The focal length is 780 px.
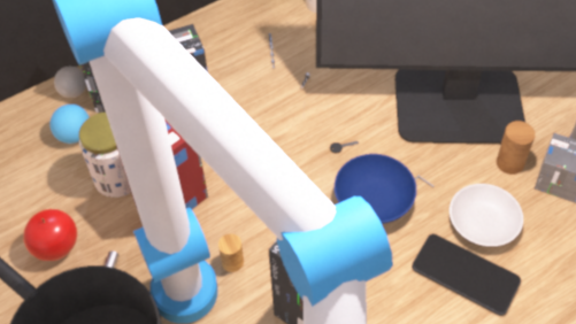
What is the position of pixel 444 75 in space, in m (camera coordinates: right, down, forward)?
(0.283, -0.157, 1.407)

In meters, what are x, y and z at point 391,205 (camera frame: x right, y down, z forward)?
(0.166, 0.069, 1.257)

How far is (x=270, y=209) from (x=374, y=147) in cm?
66.0

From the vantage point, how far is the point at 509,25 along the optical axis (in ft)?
3.961

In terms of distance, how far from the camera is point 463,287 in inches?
45.92

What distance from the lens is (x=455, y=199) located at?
1239mm

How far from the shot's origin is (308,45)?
1.472 metres

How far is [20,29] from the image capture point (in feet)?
4.936

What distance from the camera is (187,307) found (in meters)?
1.129

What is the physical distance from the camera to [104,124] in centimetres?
120.2

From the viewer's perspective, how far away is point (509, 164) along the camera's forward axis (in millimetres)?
1271

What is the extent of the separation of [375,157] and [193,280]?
36.6 cm

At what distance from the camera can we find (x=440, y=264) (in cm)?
118.9

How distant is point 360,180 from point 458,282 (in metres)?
0.227

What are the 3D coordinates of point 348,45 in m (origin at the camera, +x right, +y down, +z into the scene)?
(0.099, -0.189, 1.257)
